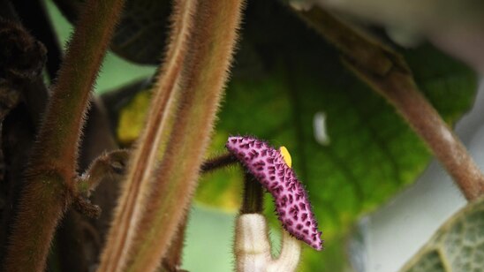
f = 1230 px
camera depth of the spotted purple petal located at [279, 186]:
313 mm.
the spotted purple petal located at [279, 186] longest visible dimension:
35 mm.
